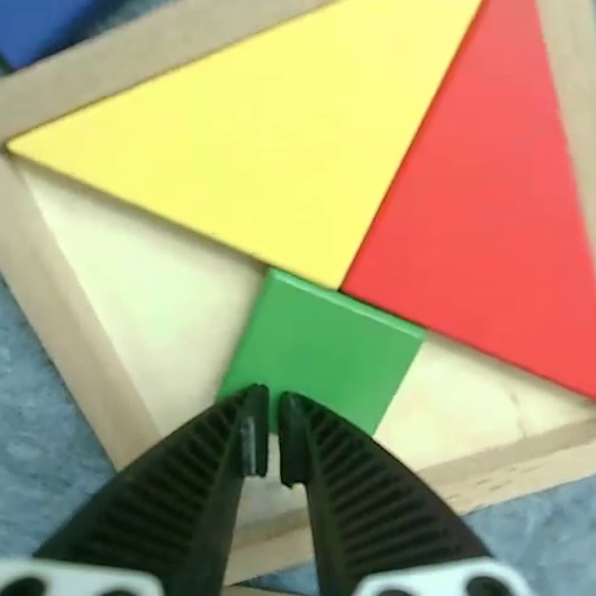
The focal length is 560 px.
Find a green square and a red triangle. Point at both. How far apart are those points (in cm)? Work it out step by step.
Green square: at (324, 351), depth ~ 11.8 cm
Red triangle: at (493, 234), depth ~ 11.0 cm
Offset across the image ~ 4.0 cm
Depth offset = 11.8 - 11.0 = 0.8 cm
Straight-line distance = sqrt(offset across the image**2 + depth offset**2) = sqrt(4.0**2 + 0.8**2) = 4.1 cm
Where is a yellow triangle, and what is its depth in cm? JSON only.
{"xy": [269, 133], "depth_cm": 10.4}
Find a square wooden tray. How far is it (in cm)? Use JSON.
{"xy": [33, 274], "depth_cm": 11.3}
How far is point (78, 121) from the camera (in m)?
0.103
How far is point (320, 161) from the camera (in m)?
0.105
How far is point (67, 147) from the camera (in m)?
0.104
